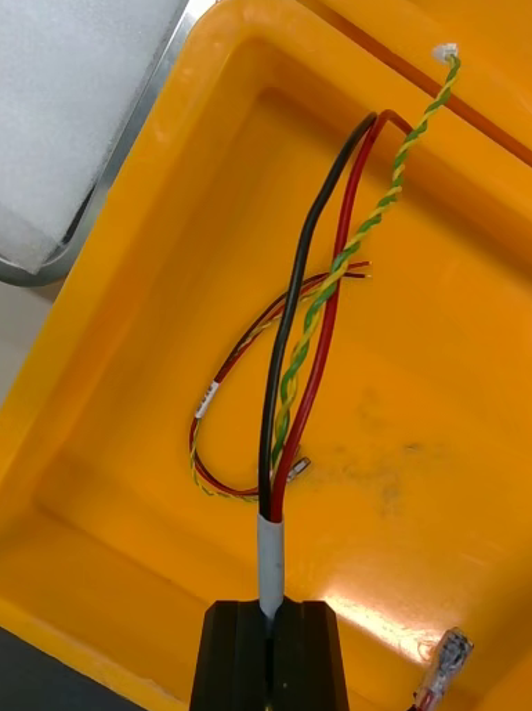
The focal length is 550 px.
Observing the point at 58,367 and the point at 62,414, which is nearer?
the point at 58,367

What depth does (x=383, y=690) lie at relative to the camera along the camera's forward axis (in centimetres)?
33.9

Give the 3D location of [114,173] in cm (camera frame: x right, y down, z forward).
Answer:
(-6.8, -8.2, 24.5)

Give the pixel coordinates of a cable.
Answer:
(271, 552)

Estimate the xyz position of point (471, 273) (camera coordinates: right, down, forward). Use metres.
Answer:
(0.100, -0.040, 0.263)

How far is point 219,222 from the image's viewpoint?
26.8cm

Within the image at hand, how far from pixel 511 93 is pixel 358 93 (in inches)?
2.03

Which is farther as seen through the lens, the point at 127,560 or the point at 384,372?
the point at 127,560

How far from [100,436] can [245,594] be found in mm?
128

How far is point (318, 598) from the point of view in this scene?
1.069 feet

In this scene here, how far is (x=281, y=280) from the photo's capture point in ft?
0.894

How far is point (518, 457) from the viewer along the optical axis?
28.7 centimetres

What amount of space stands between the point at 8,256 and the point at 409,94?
191 mm

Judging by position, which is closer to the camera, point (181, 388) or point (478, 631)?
point (181, 388)

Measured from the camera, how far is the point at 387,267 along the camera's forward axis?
10.45 inches

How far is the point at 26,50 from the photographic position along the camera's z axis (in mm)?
250

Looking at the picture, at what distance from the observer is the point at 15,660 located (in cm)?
131.9

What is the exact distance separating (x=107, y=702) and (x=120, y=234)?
147.7 cm
